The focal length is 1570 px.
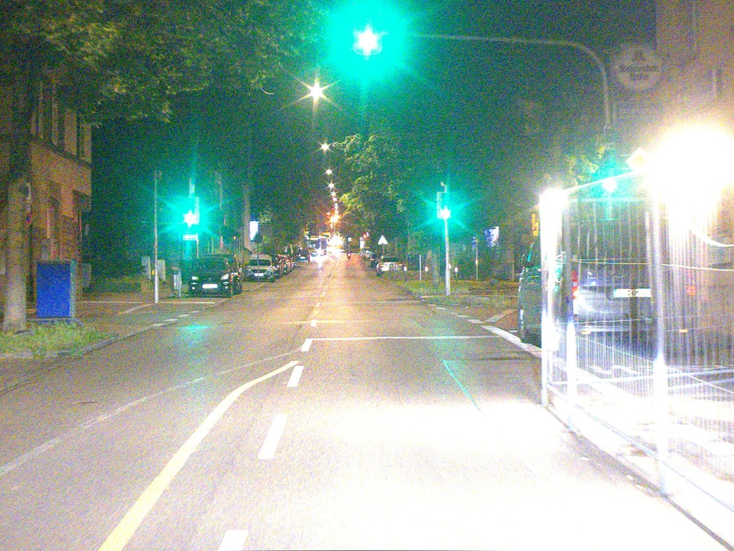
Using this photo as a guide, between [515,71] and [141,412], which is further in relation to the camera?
[515,71]

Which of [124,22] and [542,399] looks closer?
[542,399]

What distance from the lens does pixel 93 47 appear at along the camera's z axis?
22.5 m

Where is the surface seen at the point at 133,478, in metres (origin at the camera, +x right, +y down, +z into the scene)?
(-1.61, 1.39, 10.82)

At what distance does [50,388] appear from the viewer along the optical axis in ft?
62.1

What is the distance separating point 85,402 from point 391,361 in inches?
223

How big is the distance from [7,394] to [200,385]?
227cm

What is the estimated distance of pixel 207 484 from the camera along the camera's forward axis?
408 inches

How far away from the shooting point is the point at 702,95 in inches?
1152

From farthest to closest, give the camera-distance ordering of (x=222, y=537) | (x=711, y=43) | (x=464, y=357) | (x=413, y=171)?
(x=413, y=171) → (x=711, y=43) → (x=464, y=357) → (x=222, y=537)

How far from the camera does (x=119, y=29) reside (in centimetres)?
2484

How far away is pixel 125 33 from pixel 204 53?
3.87 metres

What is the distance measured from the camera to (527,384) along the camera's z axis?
17.9 meters

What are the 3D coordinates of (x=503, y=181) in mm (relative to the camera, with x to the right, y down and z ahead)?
(5152, -3507, 59082)

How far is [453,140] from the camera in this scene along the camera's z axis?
5748cm

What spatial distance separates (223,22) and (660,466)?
16667 mm

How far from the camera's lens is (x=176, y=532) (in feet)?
28.1

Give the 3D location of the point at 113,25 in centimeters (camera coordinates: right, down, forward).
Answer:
(-363, -356, 2249)

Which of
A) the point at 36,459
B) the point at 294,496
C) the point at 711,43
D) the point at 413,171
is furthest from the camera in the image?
the point at 413,171

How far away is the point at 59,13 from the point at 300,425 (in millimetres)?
10929

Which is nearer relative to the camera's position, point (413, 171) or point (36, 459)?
point (36, 459)

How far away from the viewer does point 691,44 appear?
30840mm

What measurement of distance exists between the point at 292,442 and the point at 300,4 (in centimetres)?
1435
